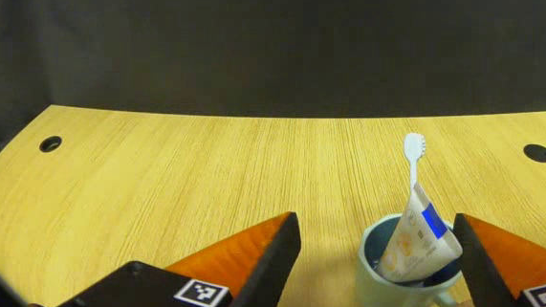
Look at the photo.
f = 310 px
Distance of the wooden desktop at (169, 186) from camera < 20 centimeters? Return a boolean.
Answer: False
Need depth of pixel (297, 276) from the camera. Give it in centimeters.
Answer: About 29.7 centimeters
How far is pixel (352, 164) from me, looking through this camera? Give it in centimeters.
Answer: About 42.1 centimeters
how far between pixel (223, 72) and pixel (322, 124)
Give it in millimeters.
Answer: About 190 millimeters
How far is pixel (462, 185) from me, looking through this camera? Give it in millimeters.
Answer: About 351 millimeters
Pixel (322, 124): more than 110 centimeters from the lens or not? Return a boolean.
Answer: False
